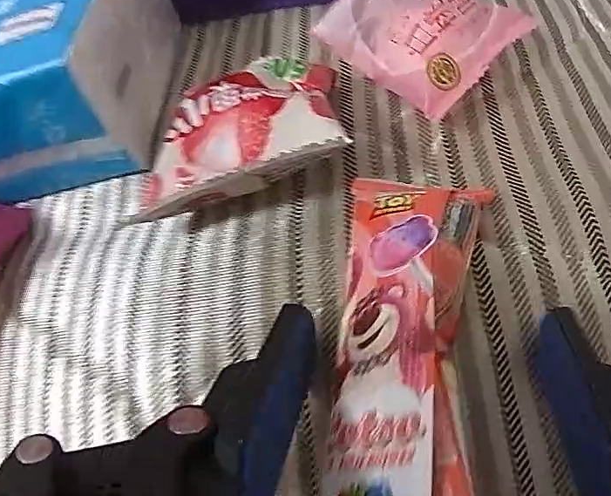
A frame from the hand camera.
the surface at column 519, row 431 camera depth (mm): 109
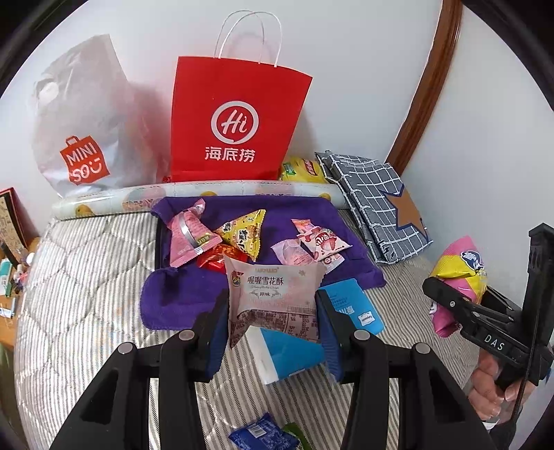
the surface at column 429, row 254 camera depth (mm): 568
